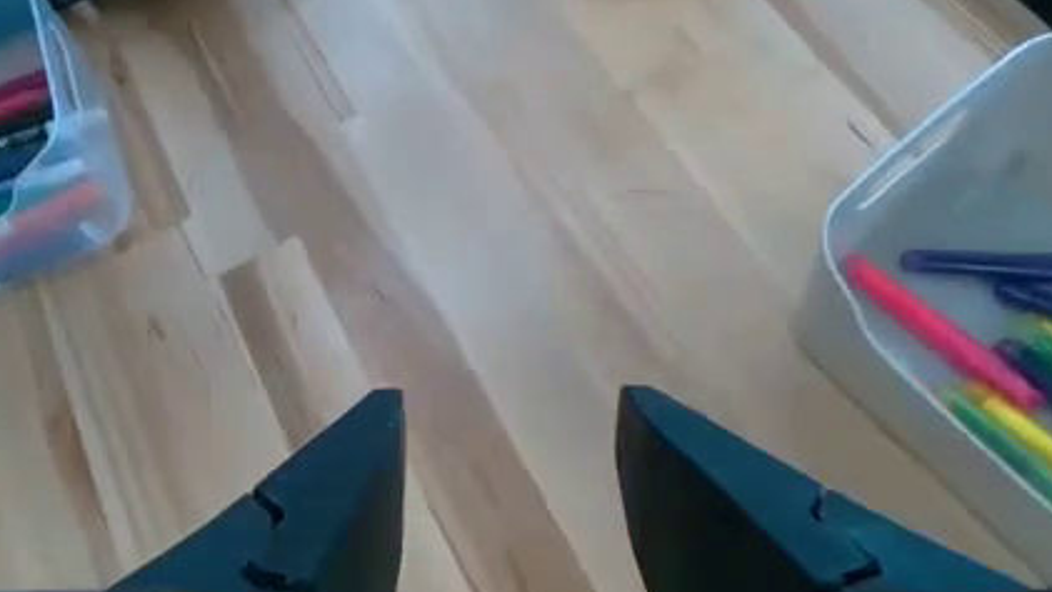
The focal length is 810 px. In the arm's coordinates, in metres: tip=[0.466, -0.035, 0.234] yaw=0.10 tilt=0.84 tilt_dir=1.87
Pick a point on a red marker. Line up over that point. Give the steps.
Red marker: at (968, 355)
Going straight down, the gripper lands at: (601, 589)
Offset right in the picture ≈ 0.150 m
Offset up in the picture ≈ 0.082 m
Picture right, in the arm's axes = (cos(yaw), sin(yaw)) = (cos(0.10), sin(0.10)) = (0.995, 0.100)
Picture up, in the arm's axes = (-sin(yaw), cos(yaw)) = (-0.100, 0.995)
Move = offset right · picture right + offset up · picture up = 0.150 · (0.995, 0.100) + 0.082 · (-0.100, 0.995) = (0.141, 0.097) m
New position = tip + move = (0.466, -0.035) + (0.141, 0.097) = (0.607, 0.062) m
Length of the move = √(0.141² + 0.097²) = 0.171 m
Already lined up (within 0.02 m)? 0.171 ≥ 0.02, so no
